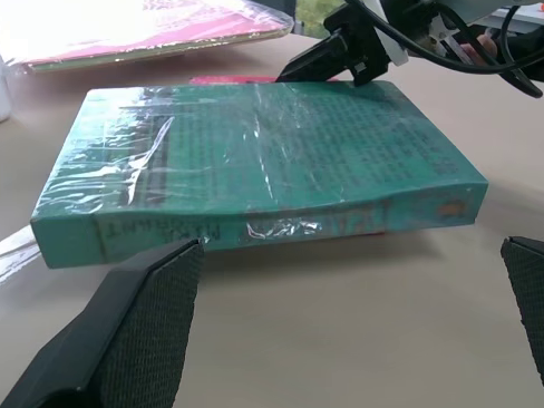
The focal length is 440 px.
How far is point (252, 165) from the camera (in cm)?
25.4
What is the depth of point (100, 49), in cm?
42.4
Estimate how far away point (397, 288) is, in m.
0.256
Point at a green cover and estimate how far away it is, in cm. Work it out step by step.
Location: (230, 166)
Edges: (47, 182), (447, 139)
Size in pixels = sqrt((447 - 47)**2 + (182 - 139)**2) = 402 px
Real size ~ 23.5 cm
Distance from the camera = focal length * real size / size in pixels = 440 * 23.5 / 402 = 25.7 cm
